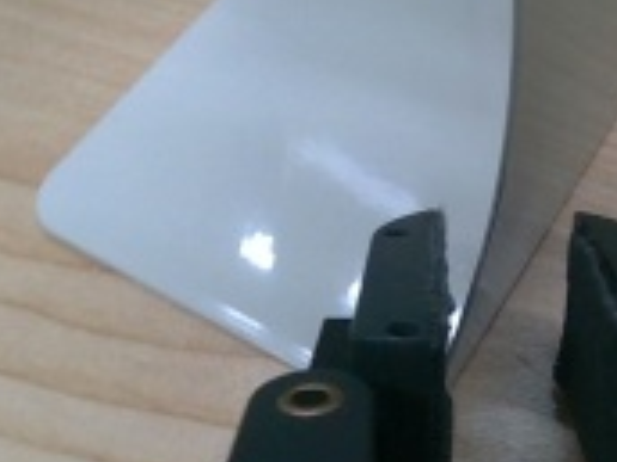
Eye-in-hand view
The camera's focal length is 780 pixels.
**Question:** Determine the distance from the spot at x=335, y=5 to the spot at x=575, y=288. I need it in cm. Just the number.
**Answer:** 9.4

**Question:** Which is closer to the camera if you compare the spot at x=267, y=435 and the spot at x=407, y=19?
**Answer:** spot at x=267, y=435

**Question:** Tell me which of the spot at x=335, y=5 and the spot at x=575, y=288 sits nearer to the lens.
**Answer:** spot at x=575, y=288

**Question:** How distant is the spot at x=84, y=66 from the spot at x=518, y=399? I need it in cm. Just the number.
**Answer:** 11.3

**Question:** Find which of the spot at x=518, y=399 and the spot at x=73, y=44 lies farther from the camera.
**Answer:** spot at x=73, y=44

**Question:** Compute the depth of the spot at x=84, y=66 in camera coordinates. I need it in cm. Just the number.
**Answer:** 17.0

